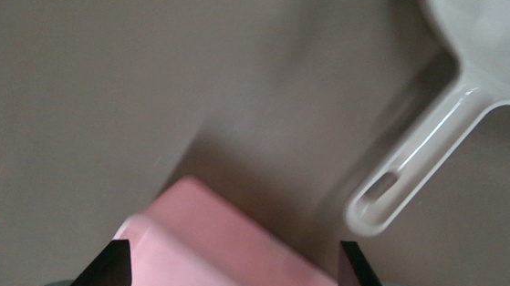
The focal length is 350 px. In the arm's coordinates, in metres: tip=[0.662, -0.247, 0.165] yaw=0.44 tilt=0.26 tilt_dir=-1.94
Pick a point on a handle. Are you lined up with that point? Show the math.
Handle: pixel (393, 183)
Going straight down, the gripper lands at: (281, 147)
Gap right in the image: about 0.100 m
Gap up in the image: about -0.028 m
Image right, in the arm's axes = (cos(yaw), sin(yaw)) = (cos(0.44), sin(0.44)) = (0.905, 0.426)
Image up, in the arm's axes = (-sin(yaw), cos(yaw)) = (-0.426, 0.905)
Move = gap right * image right + gap up * image up = 0.100 * (0.905, 0.426) + (-0.028) * (-0.426, 0.905) = (0.102, 0.017) m
Target = tip + move = (0.662, -0.247) + (0.102, 0.017) = (0.764, -0.230) m
Distance to move = sqrt(0.102^2 + 0.017^2) = 0.103 m
Lined up (within 0.02 m)? 0.103 >= 0.02, so no
